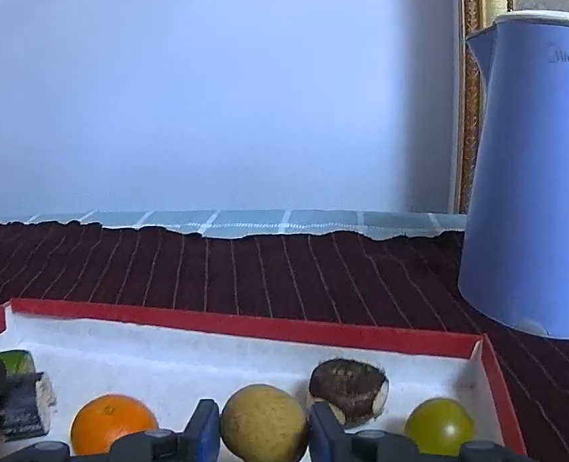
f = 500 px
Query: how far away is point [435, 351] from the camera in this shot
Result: 26.5 cm
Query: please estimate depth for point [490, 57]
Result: 34.6 cm
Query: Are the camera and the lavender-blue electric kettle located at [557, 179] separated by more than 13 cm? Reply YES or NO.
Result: YES
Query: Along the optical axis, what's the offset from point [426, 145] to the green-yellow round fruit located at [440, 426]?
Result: -58.1 cm
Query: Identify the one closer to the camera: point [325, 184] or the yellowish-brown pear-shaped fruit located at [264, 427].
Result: the yellowish-brown pear-shaped fruit located at [264, 427]
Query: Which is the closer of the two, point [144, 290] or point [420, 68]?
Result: point [144, 290]
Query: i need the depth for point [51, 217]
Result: 64.0 cm
